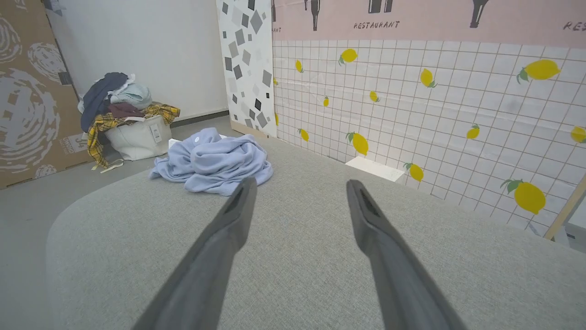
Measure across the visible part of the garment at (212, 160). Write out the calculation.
Physical span ≈ 20.0 cm
Opposite edges: (168, 155), (272, 168)
Span in pixels = √((272 − 168)² + (168 − 155)²) = 105 px
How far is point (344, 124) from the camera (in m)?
1.03
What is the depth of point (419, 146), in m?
0.84
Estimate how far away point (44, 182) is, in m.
1.19
